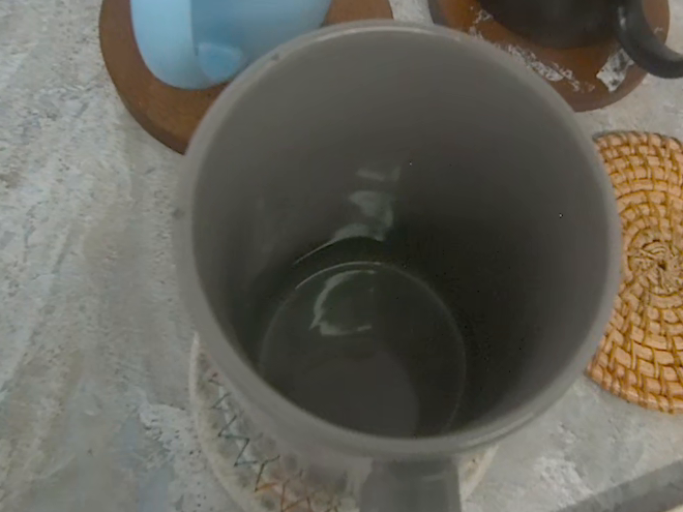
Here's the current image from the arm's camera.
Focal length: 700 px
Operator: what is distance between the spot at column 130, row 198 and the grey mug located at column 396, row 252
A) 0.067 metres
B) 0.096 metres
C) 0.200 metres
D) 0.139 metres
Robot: B) 0.096 metres
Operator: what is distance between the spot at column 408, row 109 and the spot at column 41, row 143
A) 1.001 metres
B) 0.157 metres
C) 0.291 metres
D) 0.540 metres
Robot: B) 0.157 metres
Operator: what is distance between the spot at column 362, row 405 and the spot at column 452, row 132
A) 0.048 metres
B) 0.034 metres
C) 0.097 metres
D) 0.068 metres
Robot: C) 0.097 metres
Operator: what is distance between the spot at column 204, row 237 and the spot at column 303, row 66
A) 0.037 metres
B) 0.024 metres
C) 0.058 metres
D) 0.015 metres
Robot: A) 0.037 metres
